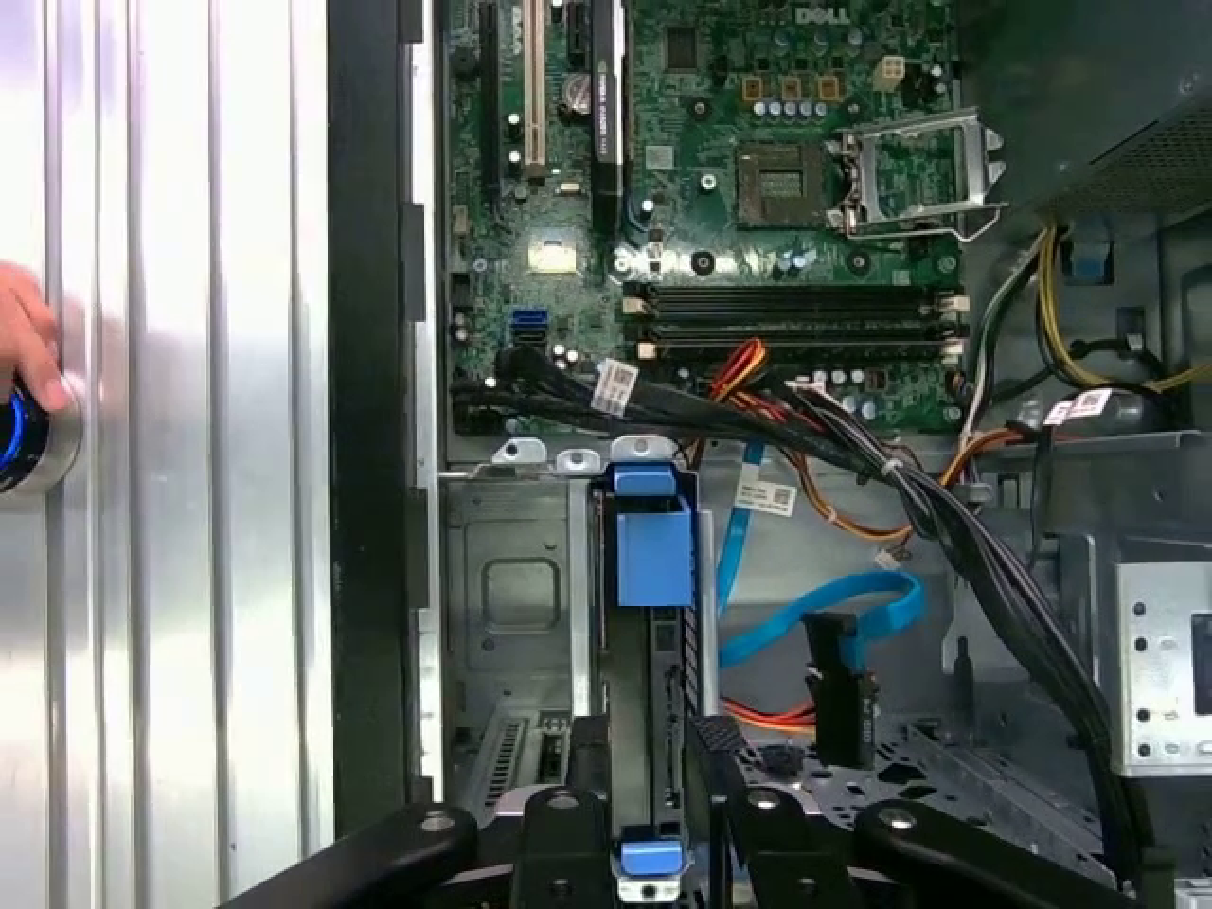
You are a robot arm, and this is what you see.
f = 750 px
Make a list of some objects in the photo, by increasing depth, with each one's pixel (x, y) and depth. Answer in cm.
silver metal bracket: [1159, 728], 21.1 cm
silver metal bracket: [1033, 817], 26.0 cm
black RAM slot: [699, 349], 33.1 cm
black RAM slot: [667, 336], 34.5 cm
black RAM slot: [788, 303], 34.9 cm
black RAM slot: [489, 33], 34.9 cm
silver metal bracket: [860, 150], 35.4 cm
green computer motherboard: [656, 186], 35.7 cm

